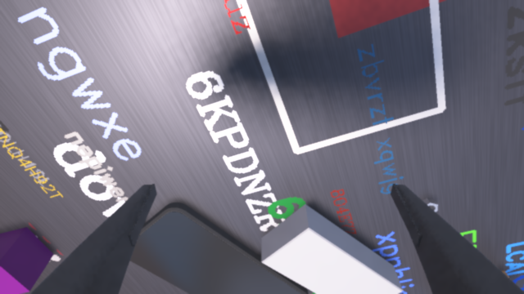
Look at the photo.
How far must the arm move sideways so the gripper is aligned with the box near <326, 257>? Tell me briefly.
1.5 inches to the right, roughly.
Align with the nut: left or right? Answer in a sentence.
I'm going with right.
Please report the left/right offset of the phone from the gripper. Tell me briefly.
1.8 inches to the left.
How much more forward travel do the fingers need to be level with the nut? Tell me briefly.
Approx. 2.4 inches.
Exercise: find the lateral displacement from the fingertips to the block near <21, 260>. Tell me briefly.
Probably 6.6 inches to the left.
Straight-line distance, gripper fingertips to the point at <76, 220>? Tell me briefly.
roughly 6.8 inches
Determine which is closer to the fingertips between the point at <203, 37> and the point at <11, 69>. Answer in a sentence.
The point at <203, 37> — that one's closer.
